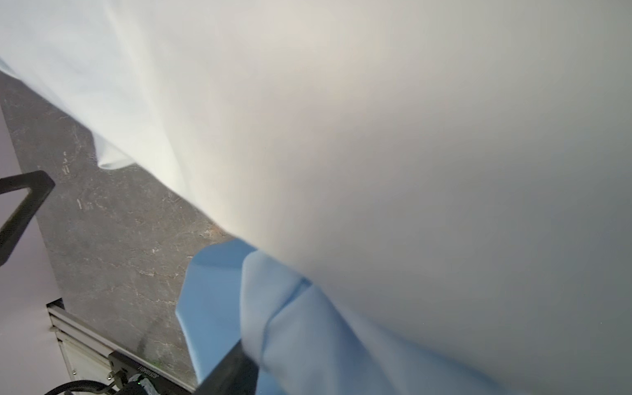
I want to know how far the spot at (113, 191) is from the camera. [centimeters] 38.2 cm
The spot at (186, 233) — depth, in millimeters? 330 mm
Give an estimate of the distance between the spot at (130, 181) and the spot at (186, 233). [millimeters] 99 mm
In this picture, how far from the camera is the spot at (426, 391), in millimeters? 63 mm
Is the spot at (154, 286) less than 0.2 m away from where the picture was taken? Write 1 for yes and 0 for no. 0
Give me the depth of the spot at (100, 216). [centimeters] 41.6 cm
